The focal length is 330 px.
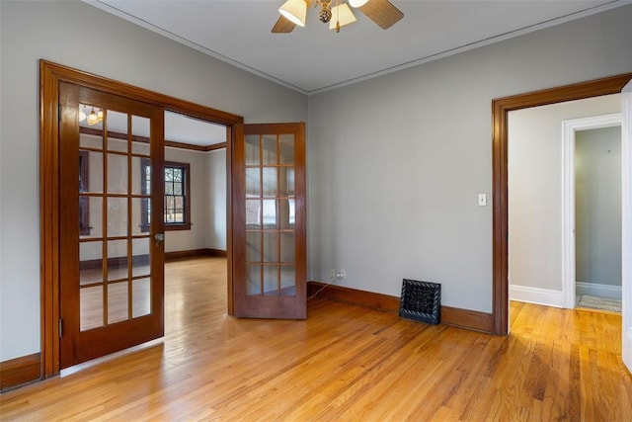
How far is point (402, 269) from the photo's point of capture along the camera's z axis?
3.72 meters

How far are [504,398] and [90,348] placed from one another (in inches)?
114

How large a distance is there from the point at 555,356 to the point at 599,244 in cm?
261

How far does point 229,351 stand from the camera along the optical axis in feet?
8.99

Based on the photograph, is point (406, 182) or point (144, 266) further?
point (406, 182)

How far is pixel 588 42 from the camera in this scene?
269cm

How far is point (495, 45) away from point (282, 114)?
2.36 meters

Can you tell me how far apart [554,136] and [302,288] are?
3.43 meters

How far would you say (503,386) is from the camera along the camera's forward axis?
2.19 m

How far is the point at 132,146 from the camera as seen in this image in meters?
2.77

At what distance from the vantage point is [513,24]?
2.82 meters

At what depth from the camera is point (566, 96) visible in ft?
9.12

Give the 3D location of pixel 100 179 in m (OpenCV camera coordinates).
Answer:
(-1.67, -0.25, 2.58)

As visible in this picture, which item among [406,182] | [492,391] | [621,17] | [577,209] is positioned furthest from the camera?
[577,209]

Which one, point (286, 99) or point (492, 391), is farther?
point (286, 99)

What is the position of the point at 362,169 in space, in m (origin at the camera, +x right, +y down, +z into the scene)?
(0.57, -0.50, 4.03)

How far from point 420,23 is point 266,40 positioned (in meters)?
1.37

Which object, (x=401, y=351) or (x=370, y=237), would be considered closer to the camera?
(x=401, y=351)

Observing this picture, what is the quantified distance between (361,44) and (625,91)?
2.08 metres

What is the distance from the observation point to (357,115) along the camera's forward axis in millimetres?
4066

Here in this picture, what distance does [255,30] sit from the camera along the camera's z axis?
2904 mm

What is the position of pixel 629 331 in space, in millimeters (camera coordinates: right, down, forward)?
(2222, 854, 2352)

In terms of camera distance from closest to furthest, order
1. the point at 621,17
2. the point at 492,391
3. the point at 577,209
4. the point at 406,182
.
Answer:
the point at 492,391, the point at 621,17, the point at 406,182, the point at 577,209
